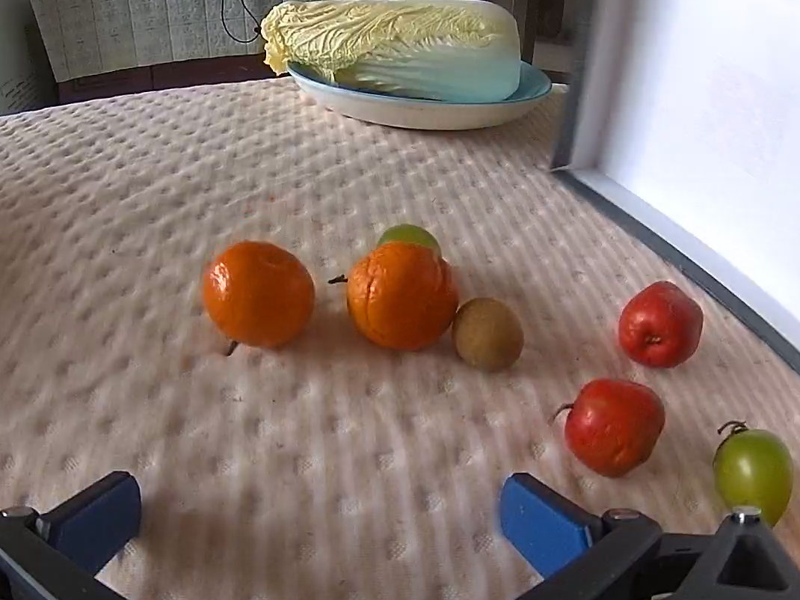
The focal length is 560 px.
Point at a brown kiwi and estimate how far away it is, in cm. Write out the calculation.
Pixel: (488, 334)
Edge pixels: (476, 369), (499, 301)
Size in the image = √((499 − 476)² + (369 − 301)²) = 72 px
Actual size ≈ 2.5 cm
Distance from the camera = focal length × actual size ÷ size in the image = 560 × 2.5 ÷ 72 = 19.4 cm
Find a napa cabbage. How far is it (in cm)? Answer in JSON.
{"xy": [398, 48], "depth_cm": 35.2}
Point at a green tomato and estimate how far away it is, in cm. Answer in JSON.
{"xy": [754, 472], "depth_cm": 13.3}
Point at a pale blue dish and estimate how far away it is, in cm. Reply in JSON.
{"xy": [421, 108], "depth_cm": 32.7}
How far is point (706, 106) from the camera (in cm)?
22.4
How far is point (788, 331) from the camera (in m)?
0.20
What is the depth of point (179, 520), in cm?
15.2
